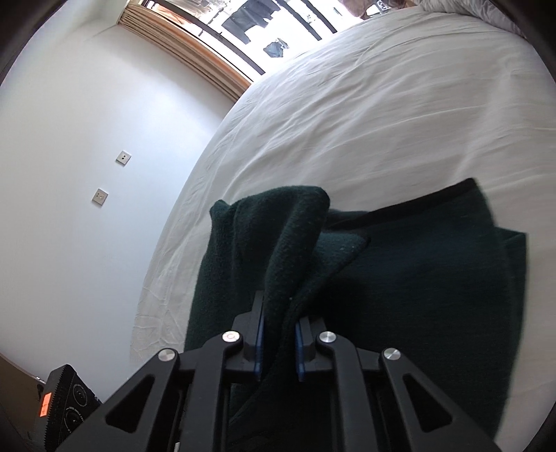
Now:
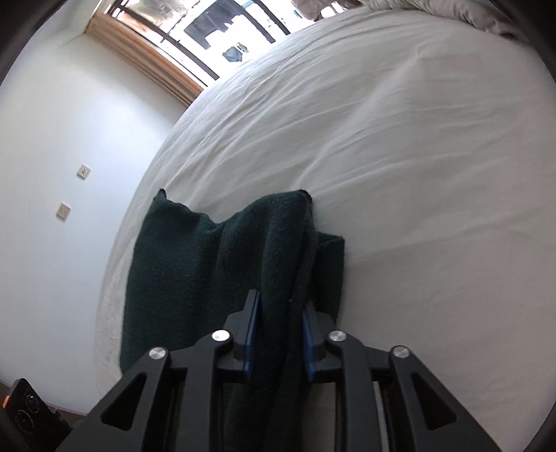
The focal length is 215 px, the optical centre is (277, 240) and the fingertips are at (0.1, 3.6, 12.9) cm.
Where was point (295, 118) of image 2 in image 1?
[422, 110]
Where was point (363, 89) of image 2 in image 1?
[479, 94]
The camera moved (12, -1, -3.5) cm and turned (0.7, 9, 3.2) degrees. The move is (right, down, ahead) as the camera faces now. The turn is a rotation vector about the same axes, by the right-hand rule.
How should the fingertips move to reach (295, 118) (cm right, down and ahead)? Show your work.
Same point in image 1: (422, 110)
Lens distortion: too large to triangulate
Depth ≈ 25.7 cm
Right of the camera ≈ 2.4 cm
Down from the camera ≈ -16.6 cm
Offset = (right, down, depth) - fingertips = (2.4, -16.6, 25.7) - (0.1, 3.6, 12.9) = (2.3, -20.2, 12.8) cm
Between the fingers? no
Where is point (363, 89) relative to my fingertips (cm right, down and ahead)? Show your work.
Same point in image 1: (479, 94)
Lens distortion: too large to triangulate
Depth ≈ 20.5 cm
Right of the camera ≈ 10.8 cm
Down from the camera ≈ -19.0 cm
Offset = (right, down, depth) - fingertips = (10.8, -19.0, 20.5) - (0.1, 3.6, 12.9) = (10.7, -22.6, 7.6) cm
Between the fingers? no
